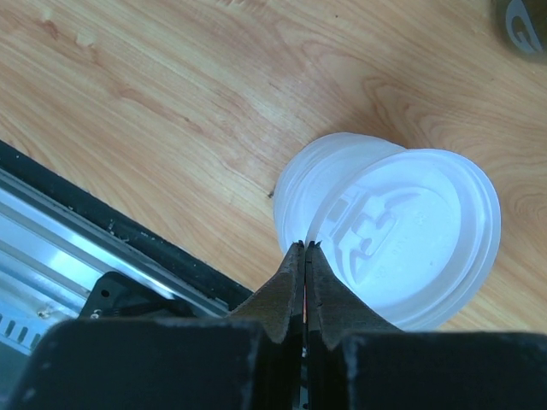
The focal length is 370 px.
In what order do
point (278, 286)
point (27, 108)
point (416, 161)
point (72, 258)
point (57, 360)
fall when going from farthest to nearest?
point (72, 258) → point (27, 108) → point (416, 161) → point (278, 286) → point (57, 360)

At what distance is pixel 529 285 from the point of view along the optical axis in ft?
0.80

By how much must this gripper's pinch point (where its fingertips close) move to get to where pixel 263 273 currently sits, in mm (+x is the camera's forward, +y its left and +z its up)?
(125, 20, -32)

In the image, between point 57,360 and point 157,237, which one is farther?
point 157,237

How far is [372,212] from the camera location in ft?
0.51

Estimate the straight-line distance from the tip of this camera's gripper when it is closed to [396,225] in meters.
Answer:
0.04

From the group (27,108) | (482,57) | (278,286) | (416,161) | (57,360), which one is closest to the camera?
(57,360)

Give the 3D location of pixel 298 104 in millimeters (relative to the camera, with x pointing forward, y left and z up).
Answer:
(233, -16, 63)

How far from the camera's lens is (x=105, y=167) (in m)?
0.27

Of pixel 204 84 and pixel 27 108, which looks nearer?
pixel 204 84

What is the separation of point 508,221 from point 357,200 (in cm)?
14.6

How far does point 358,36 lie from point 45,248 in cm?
27.2

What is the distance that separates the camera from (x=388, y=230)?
15.9 centimetres

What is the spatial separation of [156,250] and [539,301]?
0.29 m

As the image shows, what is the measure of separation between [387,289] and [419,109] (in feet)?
0.39

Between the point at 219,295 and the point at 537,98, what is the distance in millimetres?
266

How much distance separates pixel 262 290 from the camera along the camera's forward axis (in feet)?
0.32

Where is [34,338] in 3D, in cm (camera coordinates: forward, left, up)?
(32.2, 19.6, -11.1)

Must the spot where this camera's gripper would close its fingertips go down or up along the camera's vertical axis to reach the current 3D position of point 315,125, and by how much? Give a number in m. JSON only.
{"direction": "up", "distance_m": 0.069}

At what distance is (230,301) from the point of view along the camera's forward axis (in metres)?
0.31

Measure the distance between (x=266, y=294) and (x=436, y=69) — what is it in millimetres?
188

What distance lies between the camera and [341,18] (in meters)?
0.21

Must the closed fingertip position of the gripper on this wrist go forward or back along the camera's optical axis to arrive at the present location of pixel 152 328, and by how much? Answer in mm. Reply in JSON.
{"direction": "back", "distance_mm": 114}

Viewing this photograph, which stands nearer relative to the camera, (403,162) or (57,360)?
(57,360)

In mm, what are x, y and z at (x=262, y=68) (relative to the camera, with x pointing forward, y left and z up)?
(230, 6, 84)

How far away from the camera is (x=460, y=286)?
16.2 cm

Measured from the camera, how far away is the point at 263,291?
0.10 meters
